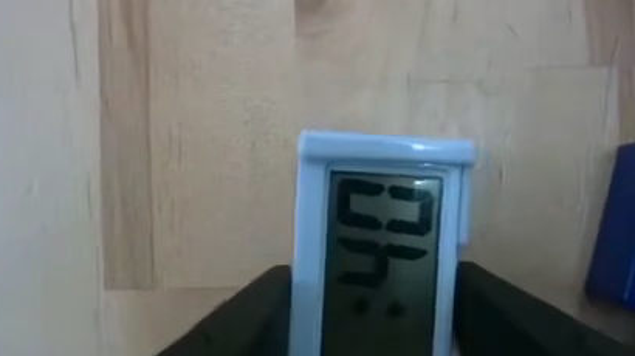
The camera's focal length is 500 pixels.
The estimated depth of the grey display seen at (383, 291) from the camera is 9.3 cm.
Pixel (99, 73) is at a depth of 11.1 cm.
The estimated depth of pixel (567, 189) from the camera is 10.6 cm.
Pixel (178, 109) is at a depth of 11.0 cm.
Relative to the camera, pixel (211, 126) sits at a depth of 10.9 cm.
The z-distance from the camera to pixel (358, 222) is 9.4 cm.
The distance between the lens and pixel (36, 232) is 11.0 cm.
The camera is separated from pixel (143, 62) by 11.0 cm.
